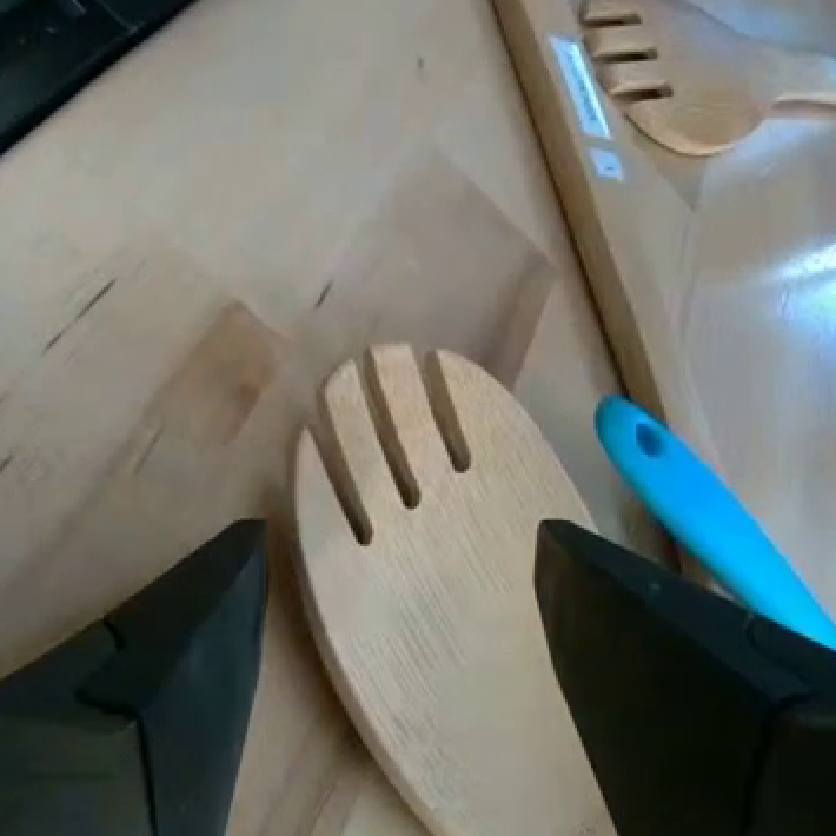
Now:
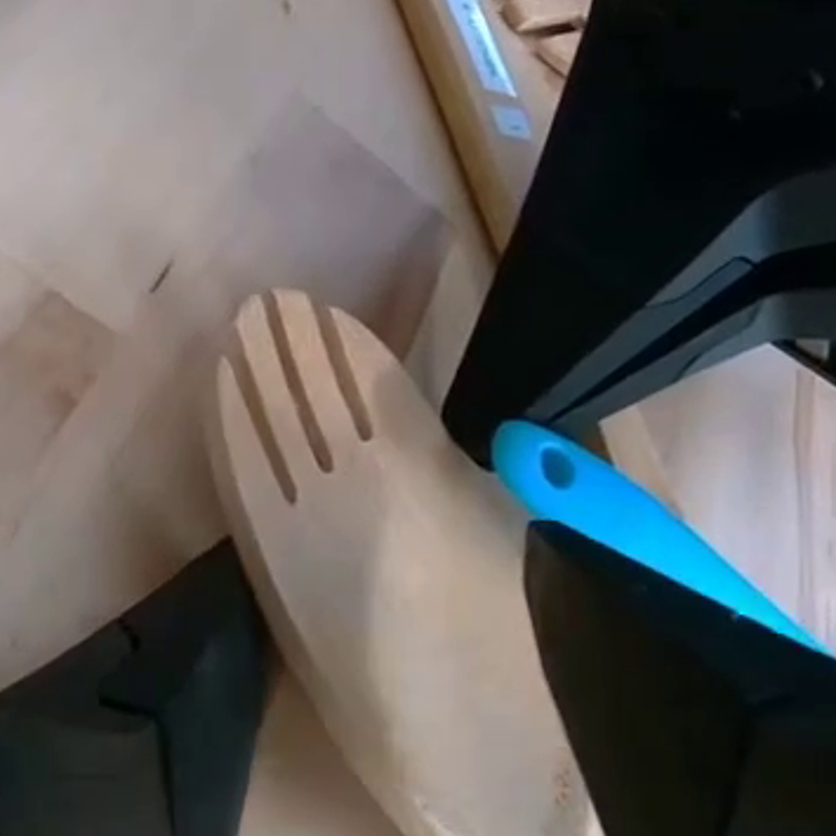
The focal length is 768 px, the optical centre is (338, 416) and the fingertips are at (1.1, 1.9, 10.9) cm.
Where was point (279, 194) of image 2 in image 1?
[414, 227]
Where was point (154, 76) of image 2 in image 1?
[316, 118]
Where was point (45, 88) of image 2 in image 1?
[233, 124]
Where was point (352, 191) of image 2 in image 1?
[471, 229]
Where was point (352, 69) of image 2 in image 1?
[472, 118]
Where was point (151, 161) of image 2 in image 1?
[314, 192]
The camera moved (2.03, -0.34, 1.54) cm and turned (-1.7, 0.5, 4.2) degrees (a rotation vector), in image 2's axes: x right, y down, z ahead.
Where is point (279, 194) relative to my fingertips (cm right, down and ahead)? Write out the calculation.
In image 1: (414, 227)
Lens distortion: small
Without the rotation = (414, 227) rotated by (1.7, -0.5, -4.2) degrees = (393, 198)
Shift in x = 393 - 279 = 114 px
Pixels from centre = 393 - 338 = 55 px
Depth = (focal length * move right - pixels from centre * move ahead) / shift = (768 * 2.03 - 55 * 1.54) / 114 = (1559.04 - 84.7) / 114 = 1474.34 / 114 = 12.9 cm
Right of the camera = (x - centre x) * depth / focal length = (279 - 338) * 12.9 / 768 = -1.0 cm
Down from the camera = (y - centre y) * depth / focal length = (194 - 416) * 12.9 / 768 = -3.7 cm
Offset = (right, down, depth) - fingertips = (-1.0, -3.7, 12.9) - (1.1, 1.9, 10.9) = (-2.1, -5.6, 2.0) cm
Is that point where the fingertips would close? no
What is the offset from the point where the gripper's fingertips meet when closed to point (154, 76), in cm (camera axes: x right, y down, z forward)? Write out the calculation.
In image 1: (316, 118)
Lens distortion: small
Without the rotation = (316, 118) rotated by (1.7, -0.5, -4.2) degrees = (286, 94)
Shift in x = 286 - 154 = 132 px
Pixels from centre = 286 - 338 = -52 px
Depth = (focal length * move right - pixels from centre * move ahead) / shift = (768 * 2.03 - (-52) * 1.54) / 132 = (1559.04 - (-80.08)) / 132 = 1639.12 / 132 = 12.4 cm
Right of the camera = (x - centre x) * depth / focal length = (154 - 338) * 12.4 / 768 = -3.0 cm
Down from the camera = (y - centre y) * depth / focal length = (76 - 416) * 12.4 / 768 = -5.5 cm
Offset = (right, down, depth) - fingertips = (-3.0, -5.5, 12.4) - (1.1, 1.9, 10.9) = (-4.1, -7.4, 1.5) cm
Is that point where the fingertips would close? no
